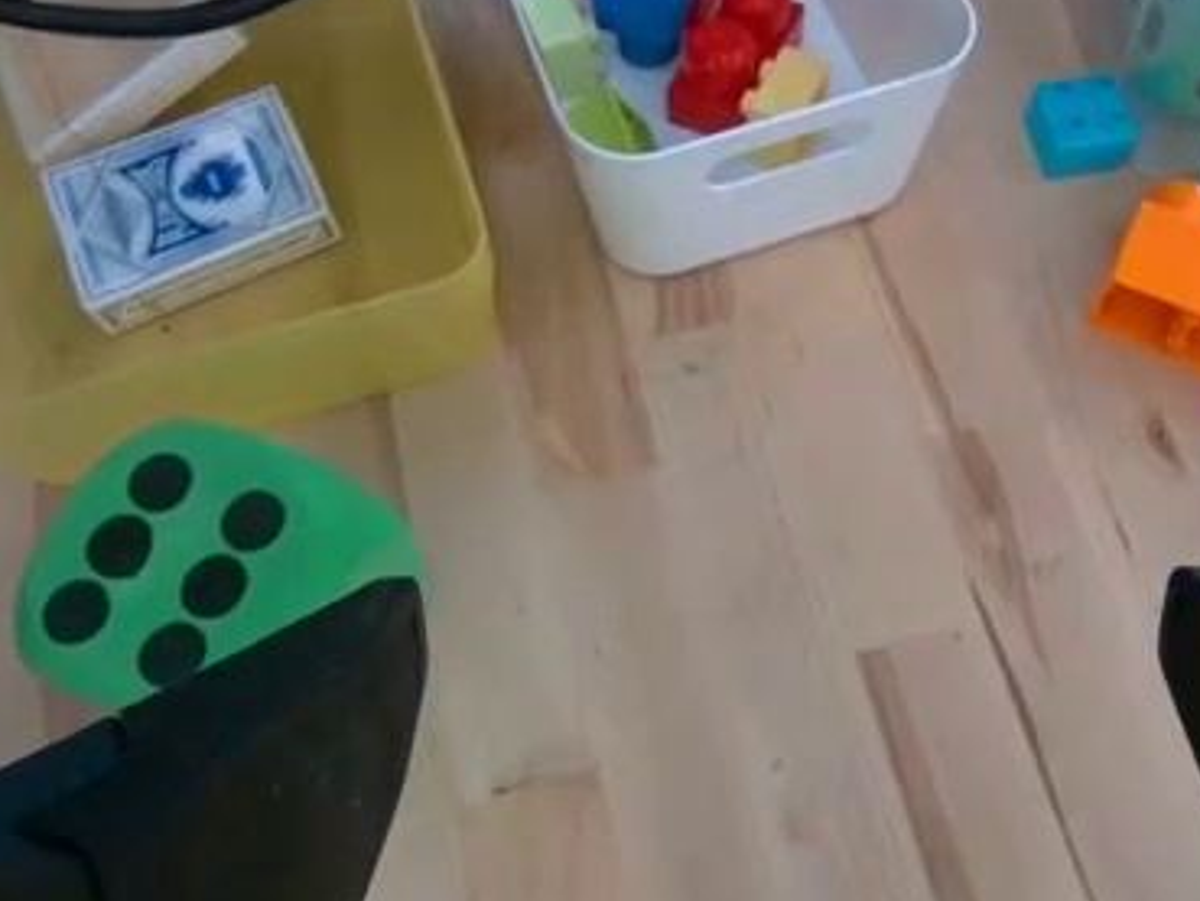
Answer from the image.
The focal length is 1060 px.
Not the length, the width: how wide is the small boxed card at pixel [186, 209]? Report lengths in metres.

0.091m

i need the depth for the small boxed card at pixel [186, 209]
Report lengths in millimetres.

382mm

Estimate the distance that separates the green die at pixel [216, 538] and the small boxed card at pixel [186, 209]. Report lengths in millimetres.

166mm

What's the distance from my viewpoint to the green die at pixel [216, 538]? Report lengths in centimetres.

27.4cm

